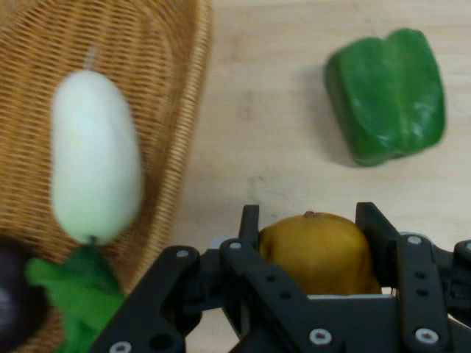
[request] Estimate how far from the lens the white vegetable is. No need to be exact. Reply in plain English.
[reply] From where the picture was taken, the white vegetable is about 293 mm away.
[request] Looking at the picture, what's the actual width of the white vegetable? No need to be exact. Reply in plain English.
[reply] The breadth of the white vegetable is about 57 mm.
[request] real length of the white vegetable? No need to be exact. Reply in plain English.
[reply] The longest measurement of the white vegetable is around 119 mm.
